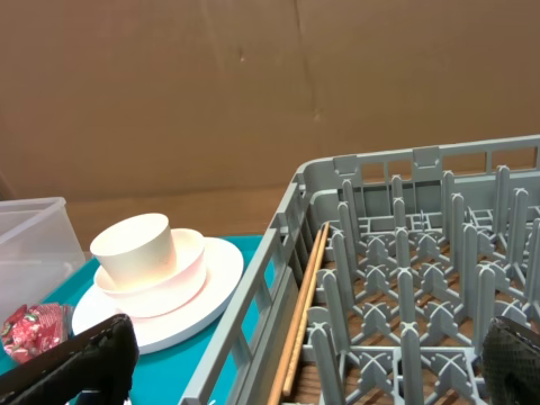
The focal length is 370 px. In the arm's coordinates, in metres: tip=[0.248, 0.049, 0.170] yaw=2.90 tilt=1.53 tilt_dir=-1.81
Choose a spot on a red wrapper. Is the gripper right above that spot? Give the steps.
Red wrapper: pixel (35, 331)
Going straight down, the gripper lands: below the image
Gap right in the image ≈ -0.318 m
Gap up in the image ≈ 0.204 m
Image right, in the arm's axes = (cos(yaw), sin(yaw)) = (cos(2.90), sin(2.90)) = (-0.971, 0.239)
Image up, in the arm's axes = (-sin(yaw), cos(yaw)) = (-0.239, -0.971)
Move = gap right · image right + gap up · image up = -0.318 · (-0.971, 0.239) + 0.204 · (-0.239, -0.971) = (0.260, -0.274) m
Target = tip + move = (0.248, 0.049) + (0.260, -0.274) = (0.508, -0.225) m
Distance to move = √(0.260² + (-0.274)²) = 0.378 m
Lined up (within 0.02 m)? 0.378 ≥ 0.02, so no
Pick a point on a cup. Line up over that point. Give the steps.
Cup: pixel (133, 248)
Going straight down, the gripper lands: below the image
Gap right in the image ≈ -0.190 m
Gap up in the image ≈ 0.224 m
Image right, in the arm's axes = (cos(yaw), sin(yaw)) = (cos(2.90), sin(2.90)) = (-0.971, 0.239)
Image up, in the arm's axes = (-sin(yaw), cos(yaw)) = (-0.239, -0.971)
Move = gap right · image right + gap up · image up = -0.190 · (-0.971, 0.239) + 0.224 · (-0.239, -0.971) = (0.131, -0.263) m
Target = tip + move = (0.248, 0.049) + (0.131, -0.263) = (0.379, -0.214) m
Distance to move = √(0.131² + (-0.263)²) = 0.294 m
Already lined up (within 0.02 m)? 0.294 ≥ 0.02, so no
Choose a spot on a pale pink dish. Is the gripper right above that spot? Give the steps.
Pale pink dish: pixel (147, 302)
Going straight down, the gripper lands: below the image
Gap right in the image ≈ -0.194 m
Gap up in the image ≈ 0.215 m
Image right, in the arm's axes = (cos(yaw), sin(yaw)) = (cos(2.90), sin(2.90)) = (-0.971, 0.239)
Image up, in the arm's axes = (-sin(yaw), cos(yaw)) = (-0.239, -0.971)
Move = gap right · image right + gap up · image up = -0.194 · (-0.971, 0.239) + 0.215 · (-0.239, -0.971) = (0.137, -0.255) m
Target = tip + move = (0.248, 0.049) + (0.137, -0.255) = (0.385, -0.206) m
Distance to move = √(0.137² + (-0.255)²) = 0.289 m
Lined up (within 0.02 m)? 0.289 ≥ 0.02, so no
